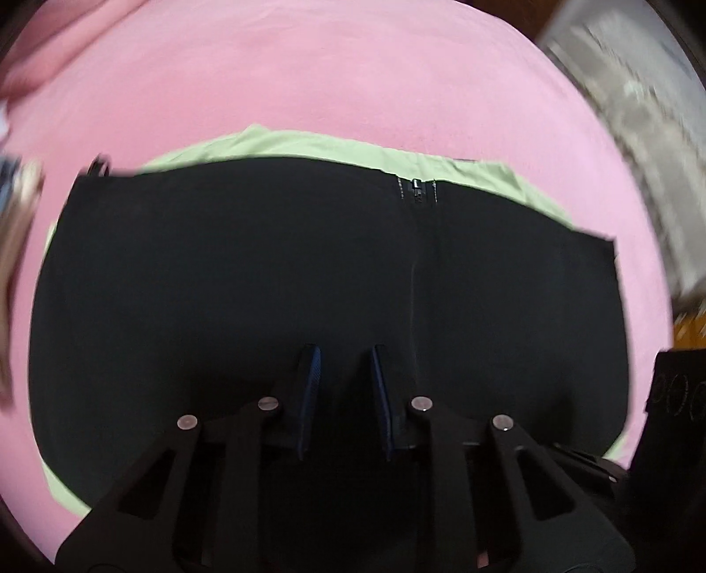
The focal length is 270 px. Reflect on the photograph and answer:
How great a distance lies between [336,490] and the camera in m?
0.10

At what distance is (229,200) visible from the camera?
13.9cm

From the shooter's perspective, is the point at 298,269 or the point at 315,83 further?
the point at 315,83

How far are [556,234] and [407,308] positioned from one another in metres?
0.16

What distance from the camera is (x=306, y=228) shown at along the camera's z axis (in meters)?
0.14

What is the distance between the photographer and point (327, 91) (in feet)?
0.68

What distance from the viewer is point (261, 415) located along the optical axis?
0.232 ft

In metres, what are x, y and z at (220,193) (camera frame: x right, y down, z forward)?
(-0.075, -0.053, 0.139)

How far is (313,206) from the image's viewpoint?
145mm

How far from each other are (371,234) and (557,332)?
5.91 inches

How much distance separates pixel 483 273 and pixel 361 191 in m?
0.09

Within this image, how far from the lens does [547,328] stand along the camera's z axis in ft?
0.50

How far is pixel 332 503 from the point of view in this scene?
0.328ft

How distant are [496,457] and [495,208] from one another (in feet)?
0.54

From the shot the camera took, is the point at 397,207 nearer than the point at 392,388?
No

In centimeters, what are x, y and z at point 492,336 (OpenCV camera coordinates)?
(8.4, 3.0, 14.2)

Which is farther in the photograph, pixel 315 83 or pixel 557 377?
pixel 315 83

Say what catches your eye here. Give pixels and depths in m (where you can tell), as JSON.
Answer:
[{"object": "pink bed sheet", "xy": [309, 66]}, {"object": "zipper", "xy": [417, 185], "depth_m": 0.163}, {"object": "light green garment", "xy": [309, 146]}, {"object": "black garment", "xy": [265, 273], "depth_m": 0.132}]
